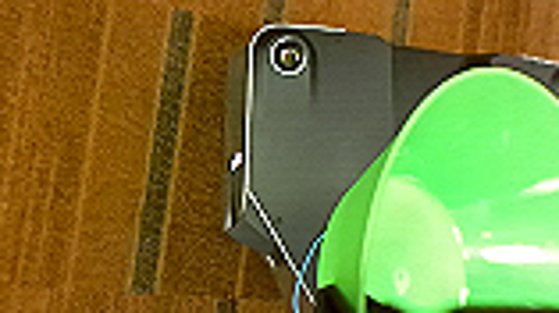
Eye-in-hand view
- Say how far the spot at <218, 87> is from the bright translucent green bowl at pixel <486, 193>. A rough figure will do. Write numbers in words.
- six hundred twenty-two millimetres
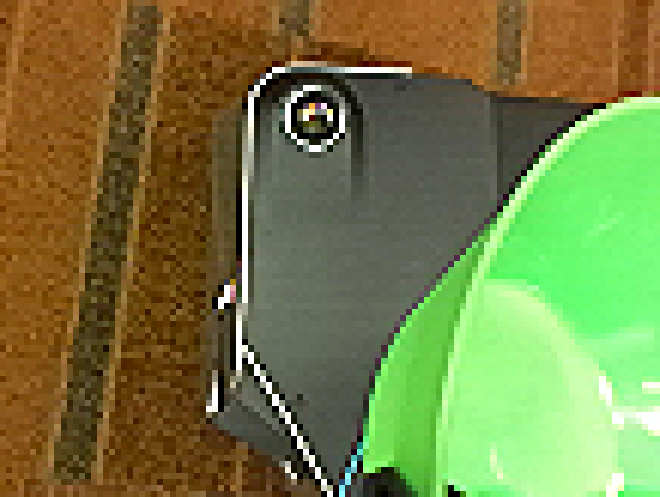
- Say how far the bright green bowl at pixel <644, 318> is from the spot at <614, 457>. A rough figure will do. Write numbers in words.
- forty-seven millimetres
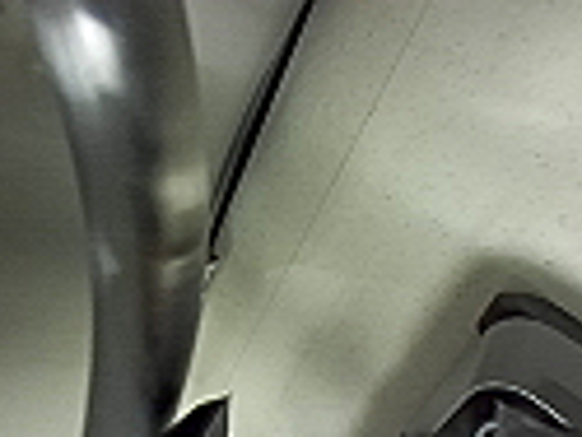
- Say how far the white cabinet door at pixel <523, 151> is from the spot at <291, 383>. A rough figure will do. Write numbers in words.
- six hundred sixty-six millimetres
